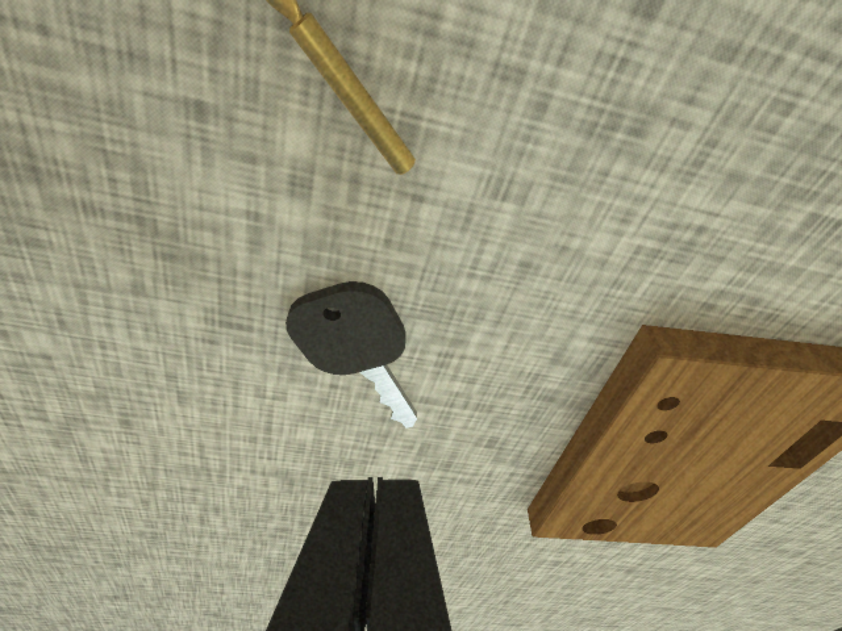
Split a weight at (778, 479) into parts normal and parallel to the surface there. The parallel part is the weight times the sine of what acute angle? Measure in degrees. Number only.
0
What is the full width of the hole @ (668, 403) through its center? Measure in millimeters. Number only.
5
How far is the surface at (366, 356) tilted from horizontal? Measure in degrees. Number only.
0
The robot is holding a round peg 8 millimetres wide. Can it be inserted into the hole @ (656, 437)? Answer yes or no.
no
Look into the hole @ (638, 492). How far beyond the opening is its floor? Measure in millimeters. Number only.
3
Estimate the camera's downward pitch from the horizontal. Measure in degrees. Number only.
48
